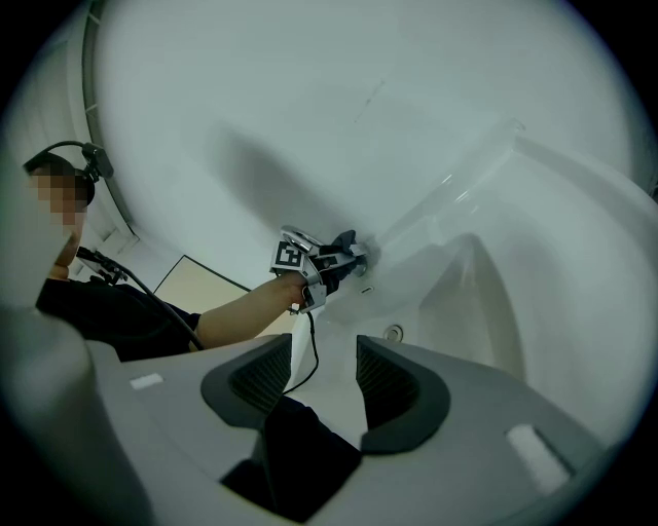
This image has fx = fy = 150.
What's the straight distance from pixel [292, 171] over to pixel [384, 124], in centimetres? 24.7 centimetres
How far from the camera would you say pixel [292, 171] is, in centimetres? 37.6 centimetres
Find the distance between pixel [287, 374] and pixel [432, 304]. I need it in centimetres. 38.3 centimetres
Depth of pixel [194, 249] from the viewer, in centimetres? 90.8 centimetres
Tell me: pixel [384, 124] or pixel [287, 374], which is nearer the camera? Pixel [287, 374]
Find the distance between pixel [332, 303] and the camera. I need it in centimetres. 58.0 centimetres
